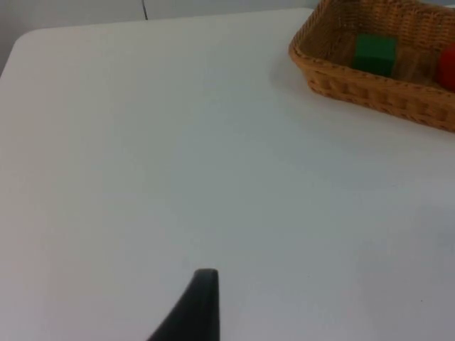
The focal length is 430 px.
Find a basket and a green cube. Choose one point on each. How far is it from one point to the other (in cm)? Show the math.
Basket: at (370, 89), depth: about 53.7 cm
Green cube: at (375, 53), depth: about 54.7 cm
Gap across the image: about 4.8 cm
Depth gap = 54.7 - 53.7 = 1.0 cm
Total distance = sqrt(gap across the image^2 + depth gap^2) = sqrt(4.8^2 + 1.0^2) = 4.9 cm
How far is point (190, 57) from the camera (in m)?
0.665
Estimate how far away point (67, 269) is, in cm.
44.2
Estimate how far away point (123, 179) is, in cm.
51.6
